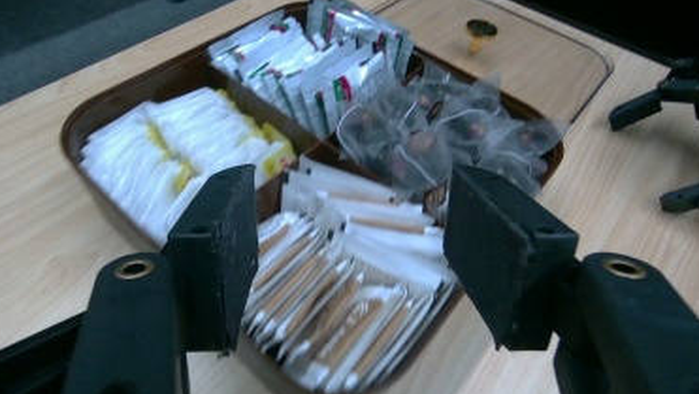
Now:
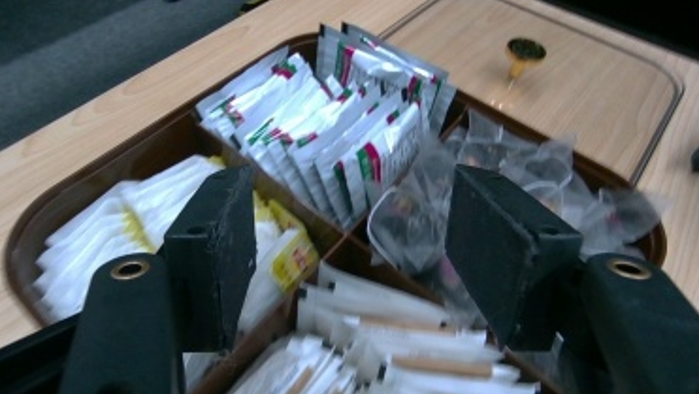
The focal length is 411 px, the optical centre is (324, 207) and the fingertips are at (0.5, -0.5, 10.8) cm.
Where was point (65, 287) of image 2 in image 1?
[102, 170]
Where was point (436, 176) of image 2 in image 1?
[393, 103]
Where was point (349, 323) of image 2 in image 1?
[320, 195]
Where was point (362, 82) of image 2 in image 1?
[341, 37]
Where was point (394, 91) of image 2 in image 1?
[366, 44]
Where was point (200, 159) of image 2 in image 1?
[209, 90]
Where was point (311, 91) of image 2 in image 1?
[301, 44]
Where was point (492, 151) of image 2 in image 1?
[440, 90]
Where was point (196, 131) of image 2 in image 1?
[207, 69]
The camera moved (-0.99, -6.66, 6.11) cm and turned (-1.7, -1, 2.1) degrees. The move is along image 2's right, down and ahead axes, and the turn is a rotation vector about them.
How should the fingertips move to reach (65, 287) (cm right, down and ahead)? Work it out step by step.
Match in image 1: (102, 170)
Lens distortion: small
With the camera's turn undone = (102, 170) rotated by (1.7, 1, -2.1) degrees = (109, 166)
Parallax in y = 166 - 287 = -121 px
Pixels from centre = 166 - 207 = -41 px
Depth = (focal length * move down - pixels from centre * move ahead) / parallax = (411 * (-6.66) - (-41) * 6.11) / (-121) = (-2737.26 - (-250.51)) / (-121) = -2486.75 / (-121) = 20.6 cm
Right of the camera ≈ -13.2 cm
Down from the camera ≈ 4.0 cm
From the fingertips = (right, down, depth) - fingertips = (-13.2, 4.0, 20.6) - (0.5, -0.5, 10.8) = (-13.7, 4.5, 9.8) cm
Would the fingertips close on that exact spot? no
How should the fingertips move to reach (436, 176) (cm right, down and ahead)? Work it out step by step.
Match in image 1: (393, 103)
Lens distortion: small
With the camera's turn undone = (393, 103) rotated by (1.7, 1, -2.1) degrees = (397, 87)
Parallax in y = 87 - 176 = -89 px
Pixels from centre = 87 - 207 = -120 px
Depth = (focal length * move down - pixels from centre * move ahead) / parallax = (411 * (-6.66) - (-120) * 6.11) / (-89) = (-2737.26 - (-733.2)) / (-89) = -2004.06 / (-89) = 22.5 cm
Right of the camera = (x - centre x) * depth / focal length = (436 - 324) * 22.5 / 411 = 6.1 cm
Down from the camera = (y - centre y) * depth / focal length = (176 - 207) * 22.5 / 411 = -1.7 cm
From the fingertips = (right, down, depth) - fingertips = (6.1, -1.7, 22.5) - (0.5, -0.5, 10.8) = (5.6, -1.2, 11.7) cm
Would the fingertips close on that exact spot? no
